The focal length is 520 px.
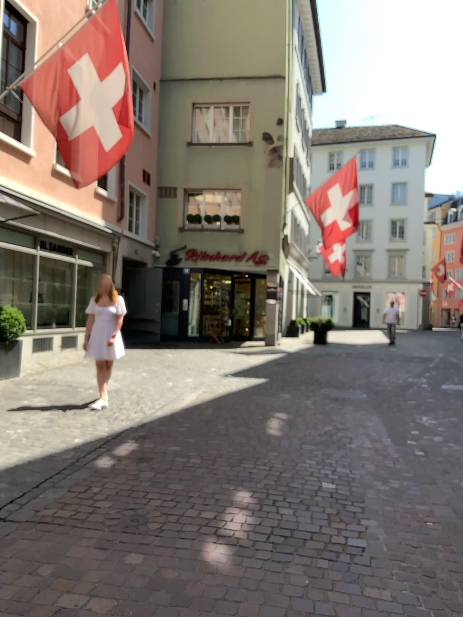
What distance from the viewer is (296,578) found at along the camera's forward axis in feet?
8.36

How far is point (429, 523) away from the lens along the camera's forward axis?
3367mm

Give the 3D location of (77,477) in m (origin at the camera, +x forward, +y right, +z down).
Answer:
(3.91, -1.18, 1.29)

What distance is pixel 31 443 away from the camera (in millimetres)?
4664

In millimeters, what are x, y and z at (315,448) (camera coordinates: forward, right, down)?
(4883, 788, 1339)

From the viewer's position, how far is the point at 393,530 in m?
3.20

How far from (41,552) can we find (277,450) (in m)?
2.47

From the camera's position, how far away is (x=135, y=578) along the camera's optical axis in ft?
8.20

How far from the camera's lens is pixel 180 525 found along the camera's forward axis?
311cm

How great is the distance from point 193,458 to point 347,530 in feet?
5.52

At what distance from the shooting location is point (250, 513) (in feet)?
11.0

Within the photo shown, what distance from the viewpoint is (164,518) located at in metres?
3.21

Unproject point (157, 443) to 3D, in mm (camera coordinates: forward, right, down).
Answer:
(4840, -709, 1282)

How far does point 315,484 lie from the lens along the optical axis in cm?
394
